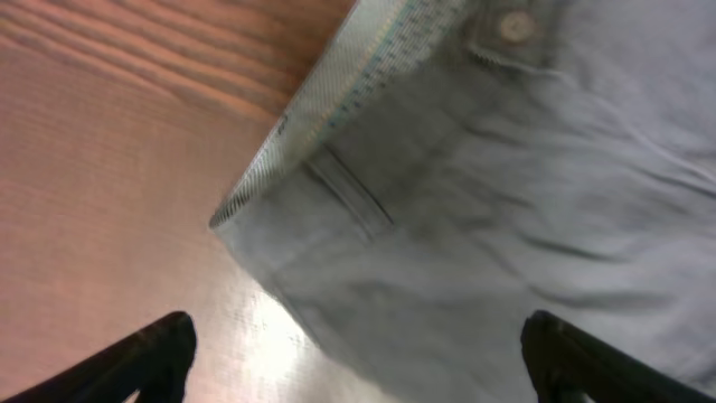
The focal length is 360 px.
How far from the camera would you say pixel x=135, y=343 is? 0.072 meters
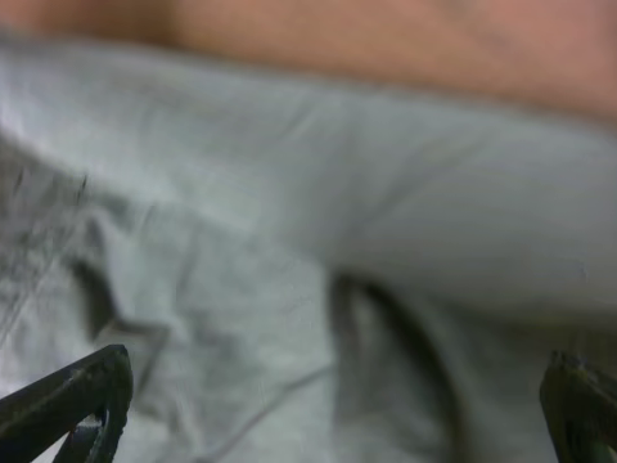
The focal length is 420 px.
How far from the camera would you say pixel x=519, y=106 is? 0.174 meters
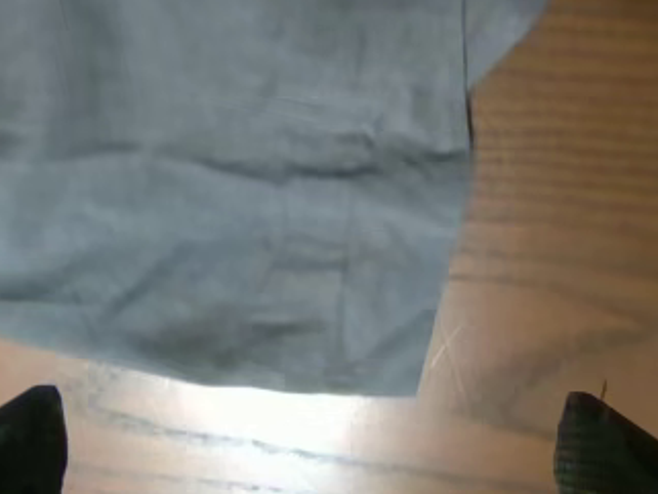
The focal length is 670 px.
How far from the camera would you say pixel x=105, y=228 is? 0.197 meters
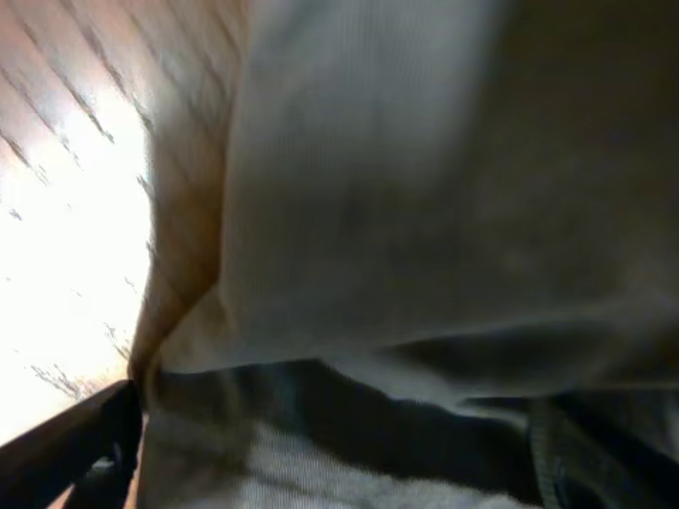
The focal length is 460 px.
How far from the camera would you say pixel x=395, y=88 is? 0.079 meters
